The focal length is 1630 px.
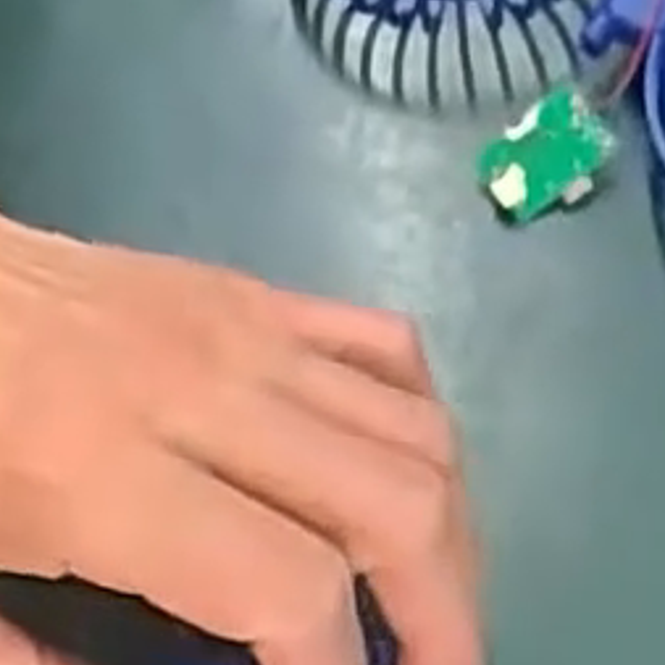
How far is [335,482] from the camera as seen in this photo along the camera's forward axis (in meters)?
0.276

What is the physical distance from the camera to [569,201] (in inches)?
15.32

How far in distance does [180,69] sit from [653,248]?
13.3 centimetres

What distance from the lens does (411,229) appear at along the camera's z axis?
0.392 m

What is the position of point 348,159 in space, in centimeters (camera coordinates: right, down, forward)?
(0.4, -4.3, 39.9)

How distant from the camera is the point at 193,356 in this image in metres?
0.285

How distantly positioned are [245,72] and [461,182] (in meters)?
0.066

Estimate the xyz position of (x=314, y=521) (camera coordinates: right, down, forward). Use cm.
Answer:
(-0.3, 3.1, 27.6)

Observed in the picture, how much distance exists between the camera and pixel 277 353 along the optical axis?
0.299 meters

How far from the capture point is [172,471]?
0.267 metres

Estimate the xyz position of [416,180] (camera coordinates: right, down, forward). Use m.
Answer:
(0.021, -0.037, 0.396)

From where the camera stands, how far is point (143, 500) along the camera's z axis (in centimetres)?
26.3

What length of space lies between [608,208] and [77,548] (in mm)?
180

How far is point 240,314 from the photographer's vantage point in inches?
11.94

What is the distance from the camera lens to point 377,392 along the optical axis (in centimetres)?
29.9

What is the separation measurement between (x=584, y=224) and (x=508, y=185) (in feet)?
0.073
